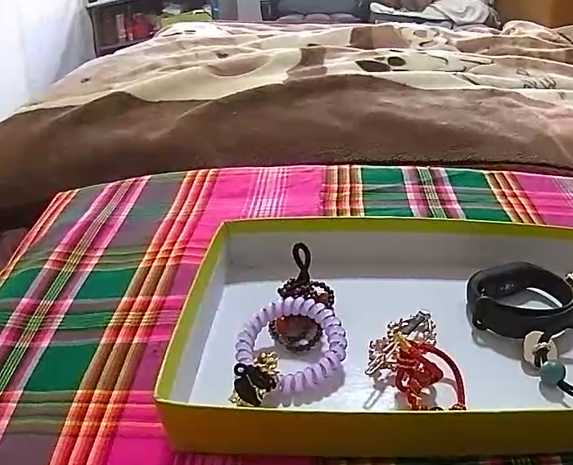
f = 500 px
Point to a brown blanket. If it isn't there, say 'None'.
=> (x=353, y=115)
Estimate depth: the shallow yellow-green tray at (x=435, y=431). A rough figure will do. If it isn't there, say 'None'.
=> About 7 in.
